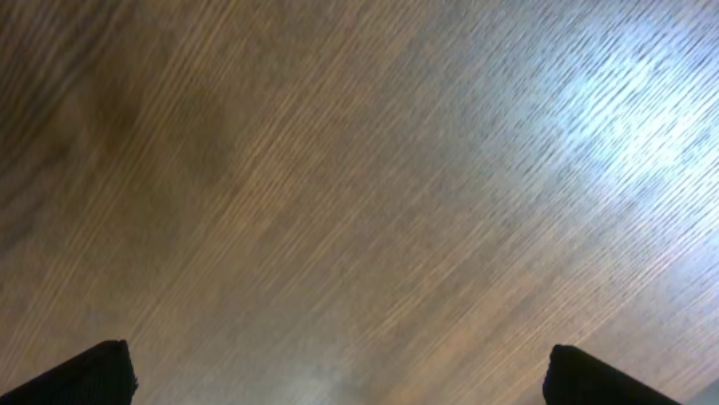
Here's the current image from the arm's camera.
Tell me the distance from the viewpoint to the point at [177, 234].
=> 216 mm
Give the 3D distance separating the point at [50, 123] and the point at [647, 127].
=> 277 mm
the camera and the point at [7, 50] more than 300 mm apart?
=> Nope
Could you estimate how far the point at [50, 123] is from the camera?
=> 190 mm
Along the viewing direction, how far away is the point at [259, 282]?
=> 230 mm
